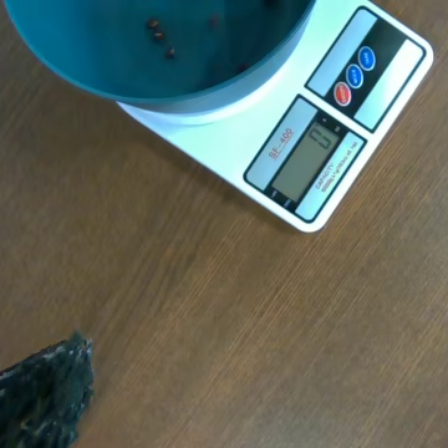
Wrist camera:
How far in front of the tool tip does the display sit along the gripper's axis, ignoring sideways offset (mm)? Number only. 192
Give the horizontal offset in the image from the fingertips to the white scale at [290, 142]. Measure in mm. right 4
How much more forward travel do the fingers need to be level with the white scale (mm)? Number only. 194
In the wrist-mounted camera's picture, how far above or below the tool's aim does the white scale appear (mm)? up 3
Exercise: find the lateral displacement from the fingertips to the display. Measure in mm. right 19
